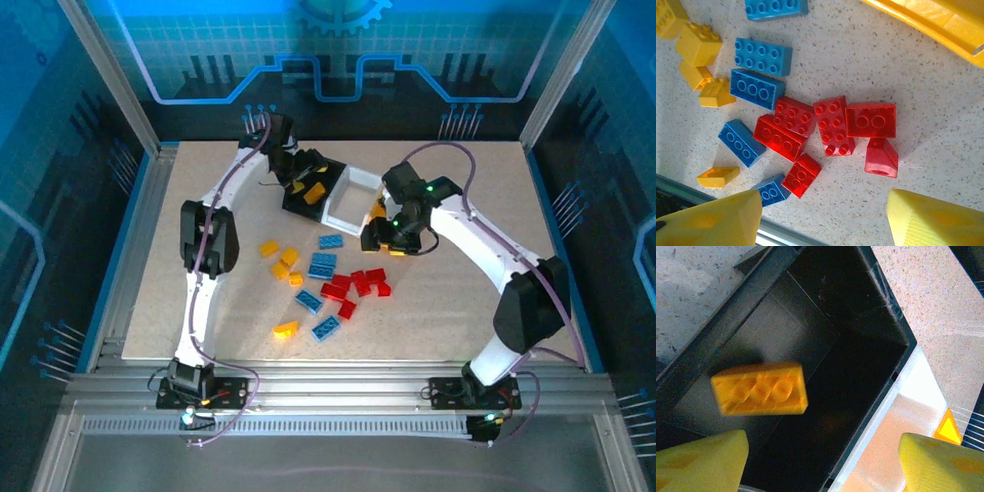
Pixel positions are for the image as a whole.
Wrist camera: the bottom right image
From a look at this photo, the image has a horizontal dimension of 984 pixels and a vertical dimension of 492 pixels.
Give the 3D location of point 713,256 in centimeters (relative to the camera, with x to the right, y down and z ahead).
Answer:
(-7.1, -7.4, 13.1)

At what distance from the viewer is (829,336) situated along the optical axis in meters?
0.20

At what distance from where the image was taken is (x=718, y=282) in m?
0.14

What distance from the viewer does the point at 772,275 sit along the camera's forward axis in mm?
83

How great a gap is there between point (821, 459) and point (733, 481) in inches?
3.01

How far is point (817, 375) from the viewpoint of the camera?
0.19 m

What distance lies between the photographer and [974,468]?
0.07 m

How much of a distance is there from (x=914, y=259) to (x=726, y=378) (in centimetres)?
26.1

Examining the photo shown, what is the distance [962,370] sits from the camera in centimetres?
44.4

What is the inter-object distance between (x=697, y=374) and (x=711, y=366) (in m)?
0.07

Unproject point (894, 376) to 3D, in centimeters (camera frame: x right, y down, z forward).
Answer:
(5.6, 0.6, 15.1)

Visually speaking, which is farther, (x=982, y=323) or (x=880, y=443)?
(x=982, y=323)

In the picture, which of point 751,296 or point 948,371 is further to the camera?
point 948,371

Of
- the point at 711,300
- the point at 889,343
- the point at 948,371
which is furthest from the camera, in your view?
the point at 948,371

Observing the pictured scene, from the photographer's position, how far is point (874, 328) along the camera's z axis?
15.6cm

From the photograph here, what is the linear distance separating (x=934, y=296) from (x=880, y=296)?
234mm

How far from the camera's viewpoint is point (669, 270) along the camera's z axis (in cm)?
12.0
